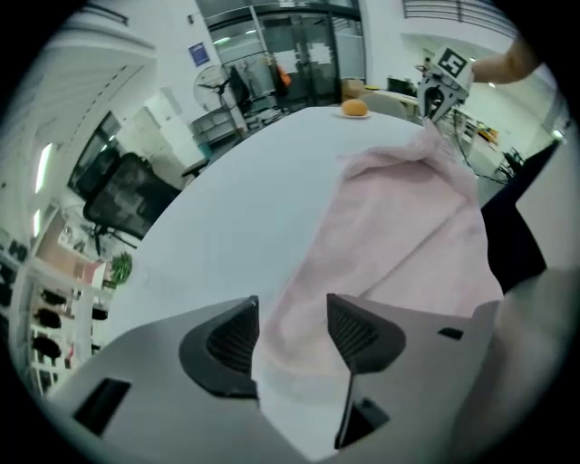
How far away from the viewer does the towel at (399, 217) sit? 172 mm
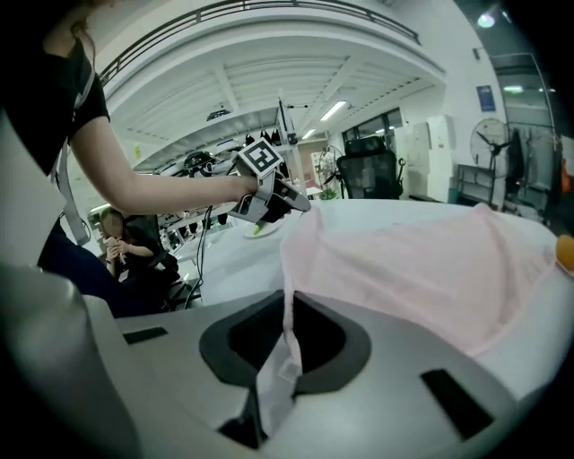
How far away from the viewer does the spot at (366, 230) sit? 329 mm
